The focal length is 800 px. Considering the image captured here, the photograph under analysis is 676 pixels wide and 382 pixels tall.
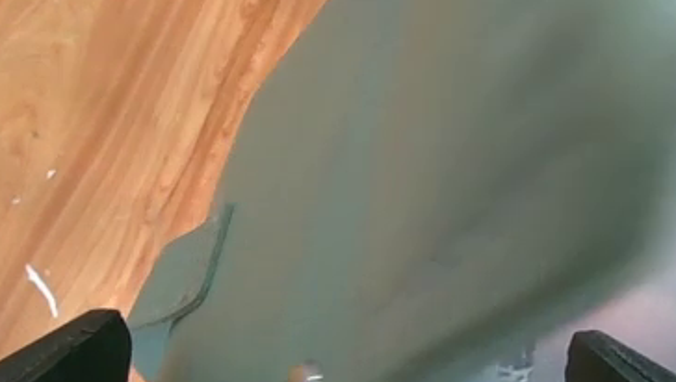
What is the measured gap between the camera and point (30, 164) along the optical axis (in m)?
0.473

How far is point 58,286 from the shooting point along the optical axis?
1.486ft

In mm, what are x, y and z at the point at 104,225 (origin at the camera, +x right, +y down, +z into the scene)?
(-139, 21, 479)

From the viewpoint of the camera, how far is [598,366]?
0.128 meters

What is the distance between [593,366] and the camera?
0.131 meters

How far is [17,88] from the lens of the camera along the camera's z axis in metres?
0.487

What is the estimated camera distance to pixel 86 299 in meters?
0.457

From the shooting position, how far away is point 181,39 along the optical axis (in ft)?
1.808

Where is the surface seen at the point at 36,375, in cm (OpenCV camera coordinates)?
(-4.3, 2.6, 11.2)

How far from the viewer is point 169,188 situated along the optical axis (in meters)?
0.507

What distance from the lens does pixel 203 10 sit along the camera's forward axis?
56.9cm
